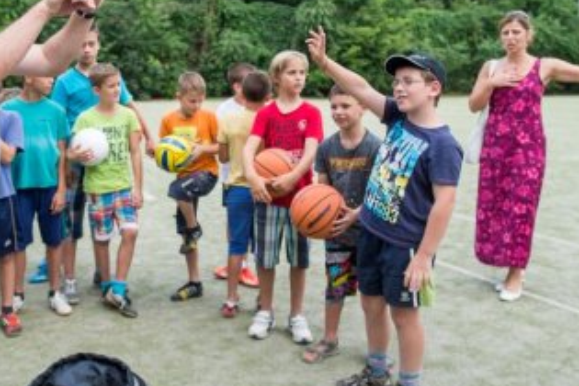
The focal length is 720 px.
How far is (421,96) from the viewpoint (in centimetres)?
397

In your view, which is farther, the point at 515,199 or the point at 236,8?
the point at 236,8

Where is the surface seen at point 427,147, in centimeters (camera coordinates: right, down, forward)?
(70, -24, 392)

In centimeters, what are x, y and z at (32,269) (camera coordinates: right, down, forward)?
(-240, 73, 653)

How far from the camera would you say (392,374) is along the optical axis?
4.73m

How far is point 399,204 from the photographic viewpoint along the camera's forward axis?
405cm

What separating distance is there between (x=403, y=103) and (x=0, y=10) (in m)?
23.4

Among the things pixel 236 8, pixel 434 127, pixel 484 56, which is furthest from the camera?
pixel 484 56

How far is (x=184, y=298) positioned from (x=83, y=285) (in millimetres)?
955

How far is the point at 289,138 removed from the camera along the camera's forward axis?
506cm

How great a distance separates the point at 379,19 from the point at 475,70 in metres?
6.87

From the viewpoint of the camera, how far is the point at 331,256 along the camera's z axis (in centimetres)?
479

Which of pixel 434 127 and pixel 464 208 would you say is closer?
pixel 434 127

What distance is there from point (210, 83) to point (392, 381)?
1038 inches

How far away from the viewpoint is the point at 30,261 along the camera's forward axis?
675 cm

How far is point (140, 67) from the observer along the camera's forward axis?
2706 centimetres

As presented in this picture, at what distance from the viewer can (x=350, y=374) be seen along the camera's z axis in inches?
184

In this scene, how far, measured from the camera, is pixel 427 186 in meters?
4.00

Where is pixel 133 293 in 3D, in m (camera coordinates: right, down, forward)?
(-1.31, 0.84, 5.98)

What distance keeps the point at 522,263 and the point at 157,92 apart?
75.6 feet

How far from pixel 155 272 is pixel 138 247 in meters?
0.87

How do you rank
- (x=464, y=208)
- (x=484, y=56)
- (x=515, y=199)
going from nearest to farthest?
1. (x=515, y=199)
2. (x=464, y=208)
3. (x=484, y=56)

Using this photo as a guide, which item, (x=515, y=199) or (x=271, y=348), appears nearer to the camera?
(x=271, y=348)
